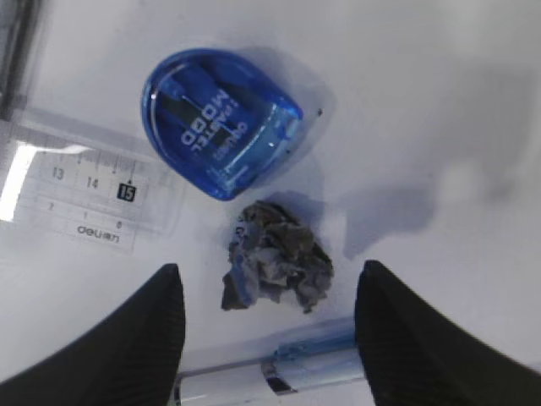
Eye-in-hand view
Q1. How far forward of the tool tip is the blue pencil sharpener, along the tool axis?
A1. Around 9 mm

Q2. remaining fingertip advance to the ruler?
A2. Around 15 mm

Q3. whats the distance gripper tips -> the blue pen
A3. Around 46 mm

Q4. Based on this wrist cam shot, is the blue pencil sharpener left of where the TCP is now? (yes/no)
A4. Yes

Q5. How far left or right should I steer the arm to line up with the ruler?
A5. Left 57 mm

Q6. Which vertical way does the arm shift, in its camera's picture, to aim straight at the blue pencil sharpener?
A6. Up

